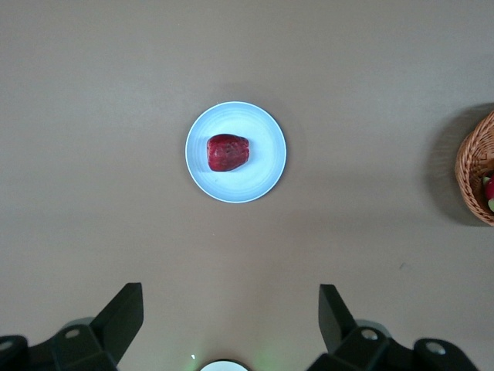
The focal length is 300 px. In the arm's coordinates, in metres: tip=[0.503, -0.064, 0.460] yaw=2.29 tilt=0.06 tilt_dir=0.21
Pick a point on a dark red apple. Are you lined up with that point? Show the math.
Dark red apple: pixel (227, 148)
Going straight down, the gripper lands at: (251, 187)
Error right in the picture ≈ -0.041 m
Error up in the picture ≈ 0.080 m
Picture right, in the arm's axes = (cos(yaw), sin(yaw)) = (cos(2.29), sin(2.29)) = (-0.659, 0.752)
Picture up, in the arm's axes = (-sin(yaw), cos(yaw)) = (-0.752, -0.659)
Move = error right × picture right + error up × picture up = -0.041 × (-0.659, 0.752) + 0.080 × (-0.752, -0.659) = (-0.033, -0.084) m
New position = tip + move = (0.503, -0.064) + (-0.033, -0.084) = (0.470, -0.148) m
Distance to move = √((-0.033)² + (-0.084)²) = 0.090 m
Lined up (within 0.02 m)? 0.090 ≥ 0.02, so no
